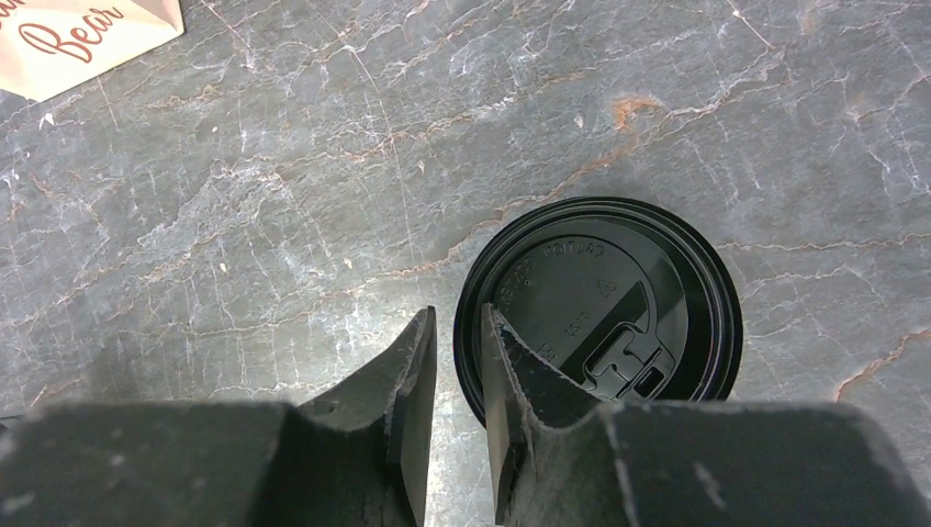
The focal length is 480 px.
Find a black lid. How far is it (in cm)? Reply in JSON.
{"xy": [603, 277], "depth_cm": 16.7}
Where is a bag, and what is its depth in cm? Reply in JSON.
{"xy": [69, 38], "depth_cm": 24.7}
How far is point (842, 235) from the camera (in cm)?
17.6
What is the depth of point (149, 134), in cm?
26.4
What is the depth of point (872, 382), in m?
0.171
